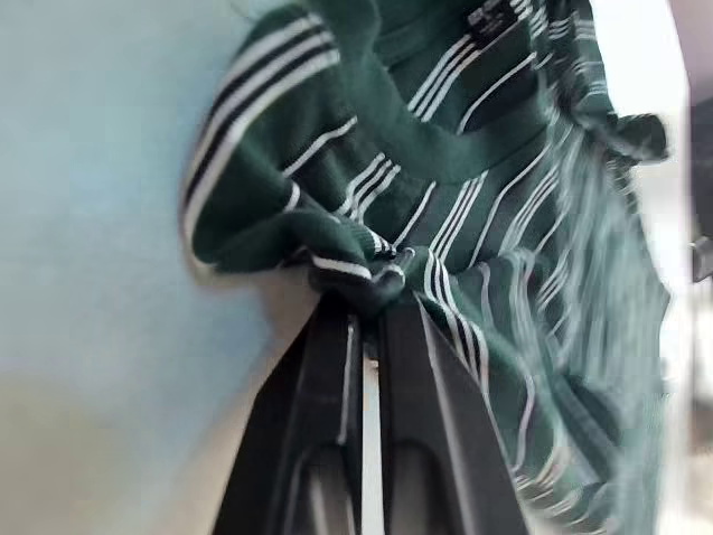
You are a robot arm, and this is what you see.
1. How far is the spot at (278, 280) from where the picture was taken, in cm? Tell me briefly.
8.6 centimeters or so.
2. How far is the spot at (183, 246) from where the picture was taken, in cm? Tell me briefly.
7.5 centimeters or so.
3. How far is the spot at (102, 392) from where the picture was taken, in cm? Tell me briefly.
7.0 centimeters or so.
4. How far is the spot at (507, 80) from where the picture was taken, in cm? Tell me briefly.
14.7 centimeters or so.
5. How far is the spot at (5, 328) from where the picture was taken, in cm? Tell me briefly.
6.3 centimeters or so.
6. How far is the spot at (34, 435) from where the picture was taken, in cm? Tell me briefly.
6.3 centimeters or so.
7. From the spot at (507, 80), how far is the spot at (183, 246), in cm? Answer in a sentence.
I'd say 14.5 centimeters.
